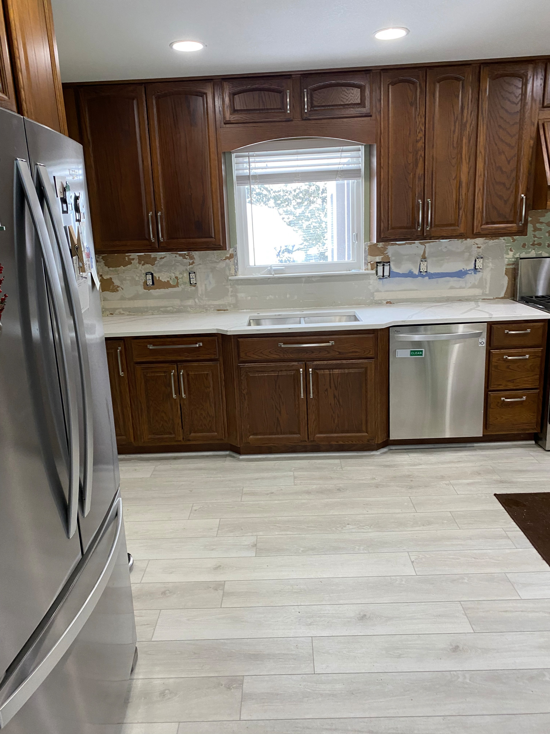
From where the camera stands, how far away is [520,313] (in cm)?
343

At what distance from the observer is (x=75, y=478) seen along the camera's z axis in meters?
1.23

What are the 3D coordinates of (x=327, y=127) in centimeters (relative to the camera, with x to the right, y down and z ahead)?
(34, -153, 348)

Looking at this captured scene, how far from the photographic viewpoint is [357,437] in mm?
3561

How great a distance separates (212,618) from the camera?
212cm

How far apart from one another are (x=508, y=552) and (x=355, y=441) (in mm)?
1284

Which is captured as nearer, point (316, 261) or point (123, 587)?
point (123, 587)

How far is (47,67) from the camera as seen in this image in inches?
60.1

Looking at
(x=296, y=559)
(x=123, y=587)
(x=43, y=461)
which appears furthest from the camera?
(x=296, y=559)

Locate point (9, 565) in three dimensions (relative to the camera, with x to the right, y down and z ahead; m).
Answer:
(-0.50, 0.38, 1.03)

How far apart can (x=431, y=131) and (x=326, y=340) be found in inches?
59.1

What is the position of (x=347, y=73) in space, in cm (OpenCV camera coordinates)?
(45, -184, 341)

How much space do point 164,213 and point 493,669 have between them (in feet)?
10.1

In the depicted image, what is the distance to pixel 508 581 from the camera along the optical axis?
2252mm

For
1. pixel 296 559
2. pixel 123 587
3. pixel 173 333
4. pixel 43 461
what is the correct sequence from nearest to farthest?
pixel 43 461 → pixel 123 587 → pixel 296 559 → pixel 173 333

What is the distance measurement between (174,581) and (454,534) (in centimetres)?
133

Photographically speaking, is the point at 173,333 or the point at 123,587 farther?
the point at 173,333

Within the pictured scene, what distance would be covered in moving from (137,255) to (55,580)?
3083 millimetres

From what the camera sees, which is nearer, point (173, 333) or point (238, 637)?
point (238, 637)

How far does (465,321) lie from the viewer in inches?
134

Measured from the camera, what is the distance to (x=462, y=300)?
3971 millimetres

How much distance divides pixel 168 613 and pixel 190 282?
2.45 m

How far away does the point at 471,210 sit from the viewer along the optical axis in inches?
141
